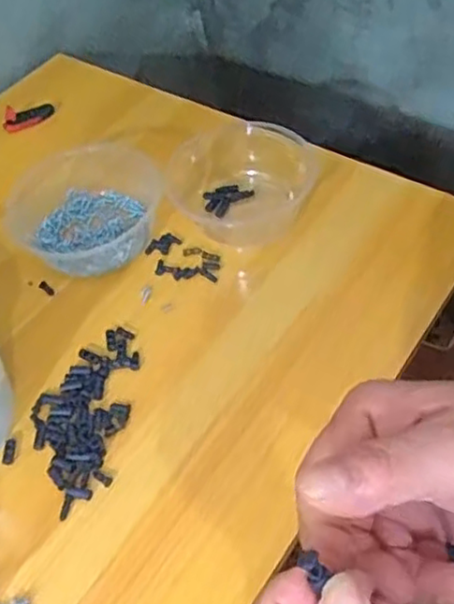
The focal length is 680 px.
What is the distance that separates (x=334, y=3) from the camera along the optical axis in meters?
0.899

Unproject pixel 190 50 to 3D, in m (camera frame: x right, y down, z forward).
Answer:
(-0.058, -0.396, 1.036)

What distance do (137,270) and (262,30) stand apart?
560 mm

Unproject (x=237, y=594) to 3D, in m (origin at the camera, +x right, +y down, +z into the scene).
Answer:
(0.007, 0.189, 0.453)

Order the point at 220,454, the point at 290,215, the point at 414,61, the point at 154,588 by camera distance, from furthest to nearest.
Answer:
the point at 414,61, the point at 290,215, the point at 220,454, the point at 154,588

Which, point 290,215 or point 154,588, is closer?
point 154,588

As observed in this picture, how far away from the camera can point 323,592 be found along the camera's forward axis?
0.238 metres

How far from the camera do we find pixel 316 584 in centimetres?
23.8

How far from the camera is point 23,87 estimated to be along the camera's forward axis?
2.478 feet

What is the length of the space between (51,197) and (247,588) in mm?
395

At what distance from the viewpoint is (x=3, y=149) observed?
0.743 metres

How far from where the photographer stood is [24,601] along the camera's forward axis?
460mm

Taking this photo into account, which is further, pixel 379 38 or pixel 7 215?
pixel 379 38

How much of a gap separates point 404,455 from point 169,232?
1.384 feet

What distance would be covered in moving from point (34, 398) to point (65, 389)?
0.085ft

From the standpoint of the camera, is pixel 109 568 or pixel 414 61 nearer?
pixel 109 568

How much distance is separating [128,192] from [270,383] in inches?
9.81

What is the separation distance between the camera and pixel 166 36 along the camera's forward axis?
102.4 cm

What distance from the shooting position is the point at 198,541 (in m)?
0.469

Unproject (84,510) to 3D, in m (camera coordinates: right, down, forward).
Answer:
(-0.100, 0.146, 0.491)

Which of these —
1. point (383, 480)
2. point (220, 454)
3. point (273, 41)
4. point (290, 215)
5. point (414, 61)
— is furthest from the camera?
point (273, 41)

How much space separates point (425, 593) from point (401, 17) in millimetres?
789

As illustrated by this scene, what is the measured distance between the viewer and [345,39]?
3.129ft
